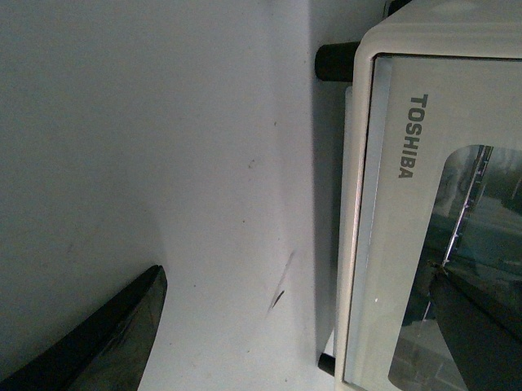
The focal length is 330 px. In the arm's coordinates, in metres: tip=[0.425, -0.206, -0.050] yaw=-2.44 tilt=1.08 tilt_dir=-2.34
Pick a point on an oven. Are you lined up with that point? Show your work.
Oven: pixel (407, 204)
Where the gripper would land if lowered vertically: (201, 239)
Offset right in the image ~ 0.084 m
Offset up in the image ~ -0.006 m (as if seen from straight overhead; perspective puts the point's pixel above the landing spot)
Image right, in the arm's axes = (cos(yaw), sin(yaw)) = (cos(-2.44), sin(-2.44)) = (-0.764, -0.645)
Image up, in the arm's axes = (-sin(yaw), cos(yaw)) = (0.645, -0.764)
Move = offset right * image right + offset up * image up = 0.084 * (-0.764, -0.645) + (-0.006) * (0.645, -0.764) = (-0.068, -0.050) m
Target = tip + move = (0.425, -0.206) + (-0.068, -0.050) = (0.357, -0.256) m
Distance to move = sqrt((-0.068)**2 + (-0.050)**2) = 0.084 m
Lined up (within 0.02 m)? 0.084 >= 0.02, so no
